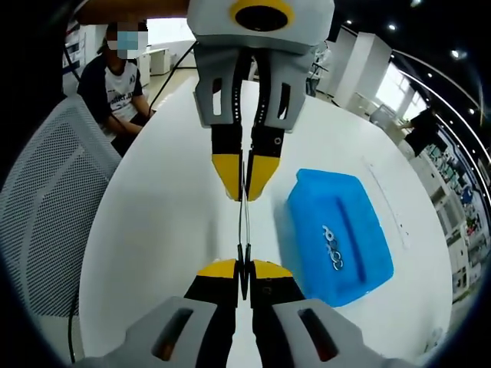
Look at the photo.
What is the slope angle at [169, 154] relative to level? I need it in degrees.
0 deg
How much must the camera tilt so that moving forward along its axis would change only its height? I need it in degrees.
41 deg
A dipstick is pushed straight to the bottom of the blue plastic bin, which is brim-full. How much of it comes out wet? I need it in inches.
2 inches
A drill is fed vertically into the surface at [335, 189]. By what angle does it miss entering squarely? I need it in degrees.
86 deg
